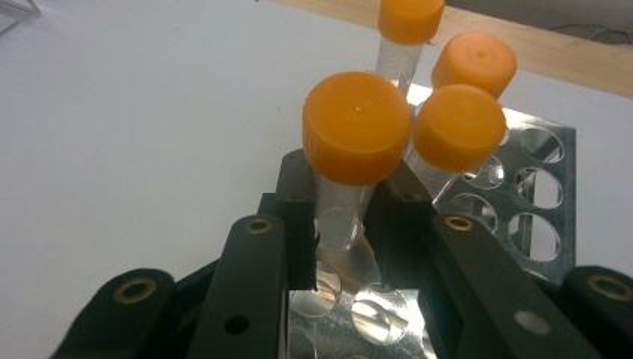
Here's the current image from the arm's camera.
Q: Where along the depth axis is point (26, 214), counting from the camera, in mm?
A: approximately 199 millimetres
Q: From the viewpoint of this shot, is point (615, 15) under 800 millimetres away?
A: no
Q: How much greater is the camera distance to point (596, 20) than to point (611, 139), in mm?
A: approximately 1212 millimetres
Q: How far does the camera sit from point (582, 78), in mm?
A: approximately 297 millimetres
